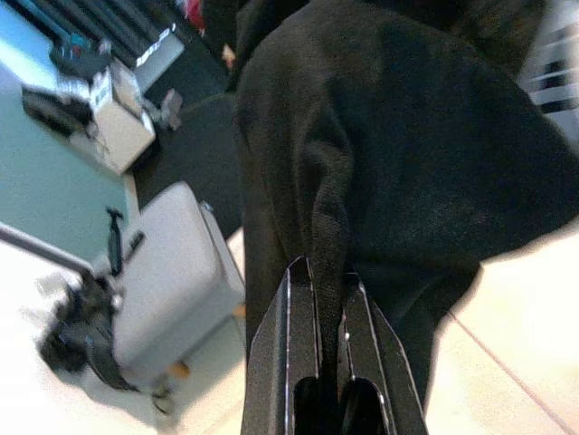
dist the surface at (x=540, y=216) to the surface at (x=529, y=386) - 33 in.
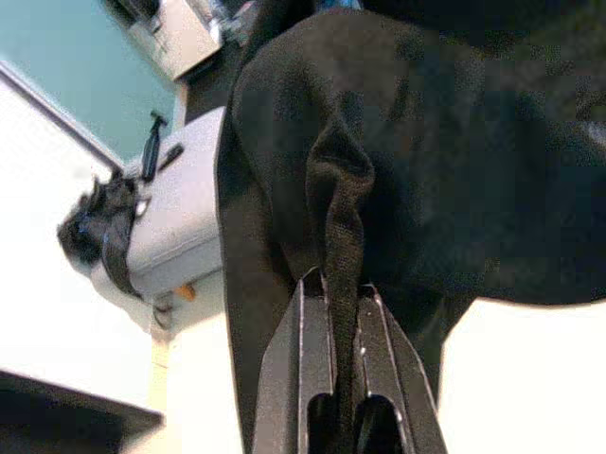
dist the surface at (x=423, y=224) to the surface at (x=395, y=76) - 2 in.
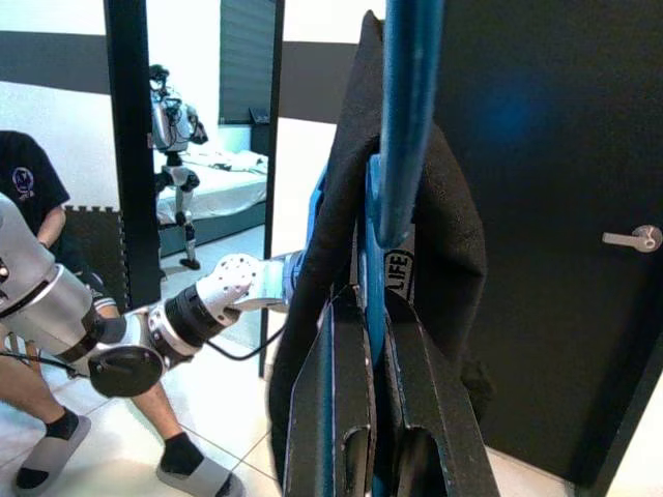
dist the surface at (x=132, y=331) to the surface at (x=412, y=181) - 17 in.
